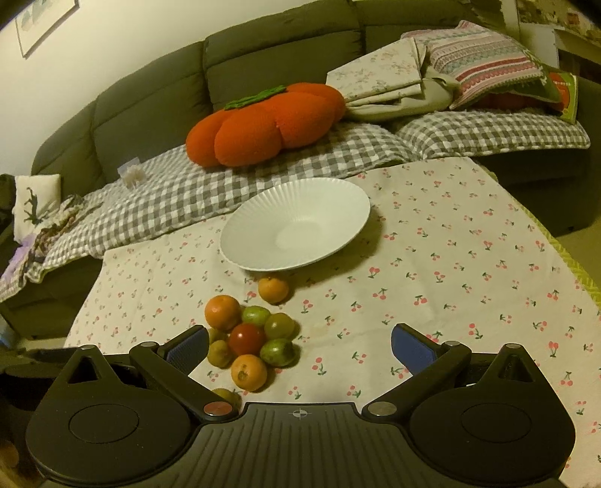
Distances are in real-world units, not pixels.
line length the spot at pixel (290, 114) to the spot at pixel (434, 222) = 31.0 cm
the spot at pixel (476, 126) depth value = 45.9 cm
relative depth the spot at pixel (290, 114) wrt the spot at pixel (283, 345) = 20.7 cm
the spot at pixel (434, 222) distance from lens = 35.1 cm
